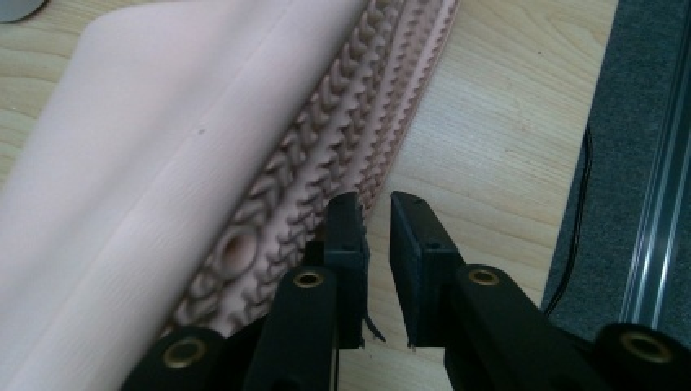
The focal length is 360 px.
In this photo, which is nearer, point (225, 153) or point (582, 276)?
point (225, 153)

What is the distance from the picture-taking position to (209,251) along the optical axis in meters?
0.074

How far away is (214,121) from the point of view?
0.250 feet

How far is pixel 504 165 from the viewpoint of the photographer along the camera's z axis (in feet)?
0.544

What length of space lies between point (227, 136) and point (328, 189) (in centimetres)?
3.6

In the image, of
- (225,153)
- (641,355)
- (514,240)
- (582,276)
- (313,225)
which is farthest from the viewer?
(582,276)

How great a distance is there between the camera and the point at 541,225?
0.530 ft

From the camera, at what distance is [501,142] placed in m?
0.168

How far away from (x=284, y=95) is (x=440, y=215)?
0.339ft

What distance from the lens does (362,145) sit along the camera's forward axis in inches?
4.99

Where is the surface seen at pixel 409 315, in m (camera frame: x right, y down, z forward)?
(0.015, 0.027, 0.080)

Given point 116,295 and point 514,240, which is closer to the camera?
point 116,295

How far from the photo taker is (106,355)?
65mm

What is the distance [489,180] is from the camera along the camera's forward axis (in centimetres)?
16.5

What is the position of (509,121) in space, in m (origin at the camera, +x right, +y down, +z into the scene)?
(0.079, -0.035, 0.169)

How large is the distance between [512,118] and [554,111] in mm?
22

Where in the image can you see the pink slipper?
[202,123]

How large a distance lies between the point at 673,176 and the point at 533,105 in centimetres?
92.9
